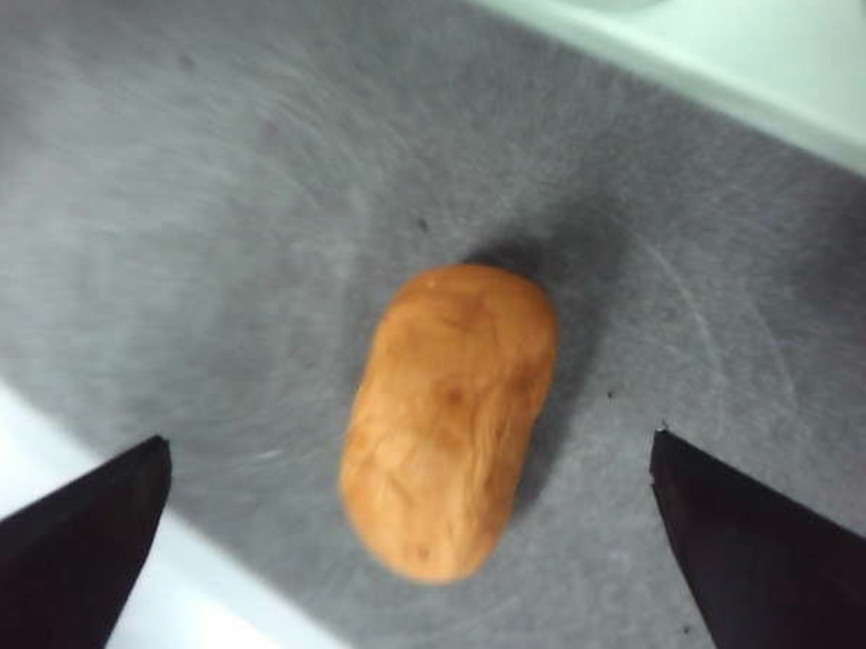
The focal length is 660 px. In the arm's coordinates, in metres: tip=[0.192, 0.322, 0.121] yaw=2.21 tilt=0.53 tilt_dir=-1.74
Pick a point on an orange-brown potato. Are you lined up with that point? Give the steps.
Orange-brown potato: at (452, 416)
Spot straight below the gripper: (479, 416)
Error right in the picture ≈ -0.007 m
Error up in the picture ≈ 0.000 m
Picture right, in the arm's axes = (cos(yaw), sin(yaw)) = (cos(2.21), sin(2.21)) = (-0.597, 0.803)
Picture up, in the arm's axes = (-sin(yaw), cos(yaw)) = (-0.803, -0.597)
Move = error right × picture right + error up × picture up = -0.007 × (-0.597, 0.803) + 0.000 × (-0.803, -0.597) = (0.004, -0.006) m
Goal = tip + move = (0.192, 0.322) + (0.004, -0.006) = (0.196, 0.316) m
Length of the move = √(0.004² + (-0.006)²) = 0.007 m
Lined up (within 0.02 m)? 0.007 < 0.02, so yes
